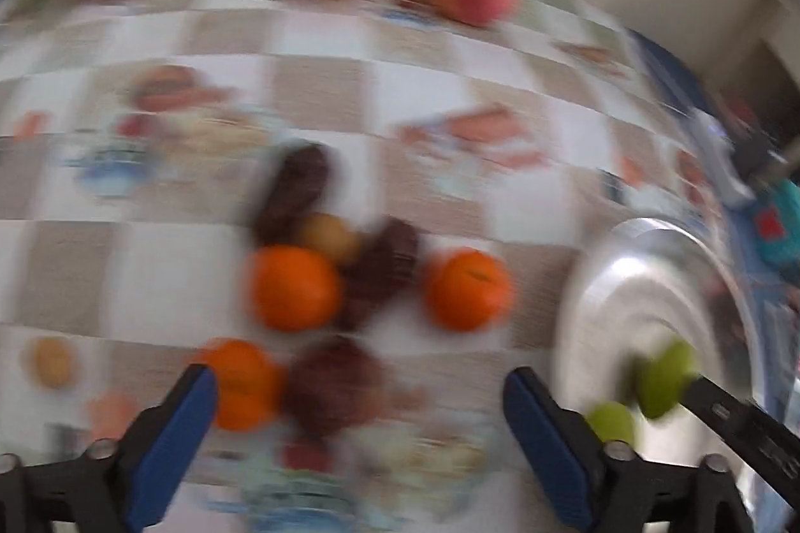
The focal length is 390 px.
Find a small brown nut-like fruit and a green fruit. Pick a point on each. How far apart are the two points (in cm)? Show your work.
Small brown nut-like fruit: at (326, 233), depth ≈ 16.8 cm
Green fruit: at (663, 380), depth ≈ 16.6 cm
Difference in the image plane ≈ 20.6 cm
Depth difference = 16.8 - 16.6 = 0.2 cm
Straight-line distance = sqrt(difference in the image plane^2 + depth difference^2) = sqrt(20.6^2 + 0.2^2) = 20.6 cm
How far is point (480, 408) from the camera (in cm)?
17.2
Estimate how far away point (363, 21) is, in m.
0.259
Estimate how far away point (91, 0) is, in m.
0.241
